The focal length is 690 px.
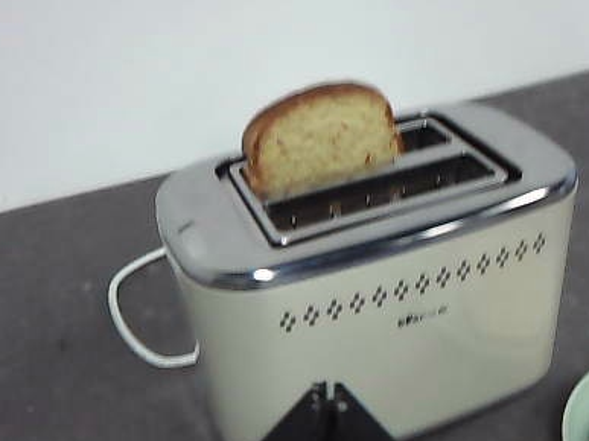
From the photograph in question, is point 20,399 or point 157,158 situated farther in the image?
point 157,158

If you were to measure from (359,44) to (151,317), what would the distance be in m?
0.441

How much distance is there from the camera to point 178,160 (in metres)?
0.860

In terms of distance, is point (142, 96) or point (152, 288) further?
point (142, 96)

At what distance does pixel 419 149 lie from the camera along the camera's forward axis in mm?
474

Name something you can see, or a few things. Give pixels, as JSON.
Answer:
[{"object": "white cord", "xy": [116, 312]}]

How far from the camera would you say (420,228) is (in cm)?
37.1

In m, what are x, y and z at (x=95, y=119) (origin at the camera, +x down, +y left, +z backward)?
(-0.113, 0.224, -0.801)

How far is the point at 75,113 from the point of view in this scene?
2.595ft

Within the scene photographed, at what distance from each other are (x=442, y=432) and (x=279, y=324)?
180mm

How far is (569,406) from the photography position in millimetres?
459

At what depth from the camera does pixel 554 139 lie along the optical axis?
0.825 meters

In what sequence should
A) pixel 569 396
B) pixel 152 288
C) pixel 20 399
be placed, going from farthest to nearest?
pixel 152 288 → pixel 20 399 → pixel 569 396

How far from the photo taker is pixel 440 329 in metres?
0.407

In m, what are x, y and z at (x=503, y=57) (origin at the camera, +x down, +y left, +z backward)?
(-0.221, -0.283, -0.943)

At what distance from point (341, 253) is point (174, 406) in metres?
0.236

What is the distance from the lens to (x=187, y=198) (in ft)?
1.404

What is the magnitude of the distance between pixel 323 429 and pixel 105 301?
57.3 centimetres
